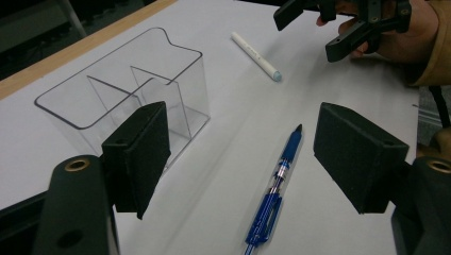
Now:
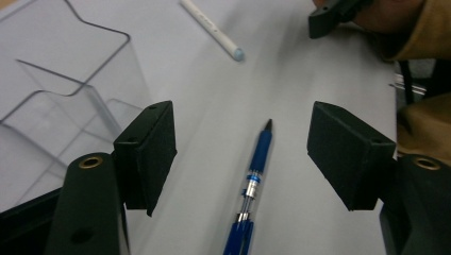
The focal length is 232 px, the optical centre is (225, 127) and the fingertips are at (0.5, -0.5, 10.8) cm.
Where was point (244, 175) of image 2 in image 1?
[276, 163]
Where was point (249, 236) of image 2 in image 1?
[277, 207]
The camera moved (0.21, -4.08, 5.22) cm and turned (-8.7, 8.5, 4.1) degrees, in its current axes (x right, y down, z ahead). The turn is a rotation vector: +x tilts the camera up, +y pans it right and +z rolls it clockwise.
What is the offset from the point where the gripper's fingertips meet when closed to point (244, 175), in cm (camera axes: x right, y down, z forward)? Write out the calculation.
Match in image 1: (276, 163)
Lens distortion: small
Corrected for the turn = (276, 163) rotated by (8.7, -8.5, -4.1) degrees = (242, 125)
Disparity in y = 125 − 175 = -50 px
Pixels from centre = 125 − 127 = -2 px
Depth = (focal length × move down − pixels from centre × move ahead) / disparity = (232 × (-4.08) − (-2) × 5.22) / (-50) = (-946.56 − (-10.44)) / (-50) = -936.12 / (-50) = 18.7 cm
Right of the camera = (x − centre x) × depth / focal length = (244 − 225) × 18.7 / 232 = 1.5 cm
Down from the camera = (y − centre y) × depth / focal length = (175 − 127) × 18.7 / 232 = 3.9 cm
Offset = (right, down, depth) − fingertips = (1.5, 3.9, 18.7) − (0.5, -0.5, 10.8) = (1.0, 4.4, 7.9) cm
Between the fingers? no
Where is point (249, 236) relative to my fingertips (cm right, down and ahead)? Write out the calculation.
Match in image 1: (277, 207)
Lens distortion: small
Corrected for the turn = (277, 207) rotated by (8.7, -8.5, -4.1) degrees = (244, 165)
Disparity in y = 165 − 236 = -71 px
Pixels from centre = 165 − 127 = 38 px
Depth = (focal length × move down − pixels from centre × move ahead) / disparity = (232 × (-4.08) − 38 × 5.22) / (-71) = (-946.56 − 198.36) / (-71) = -1144.92 / (-71) = 16.1 cm
Right of the camera = (x − centre x) × depth / focal length = (249 − 225) × 16.1 / 232 = 1.7 cm
Down from the camera = (y − centre y) × depth / focal length = (236 − 127) × 16.1 / 232 = 7.6 cm
Offset = (right, down, depth) − fingertips = (1.7, 7.6, 16.1) − (0.5, -0.5, 10.8) = (1.2, 8.1, 5.3) cm
Between the fingers? no
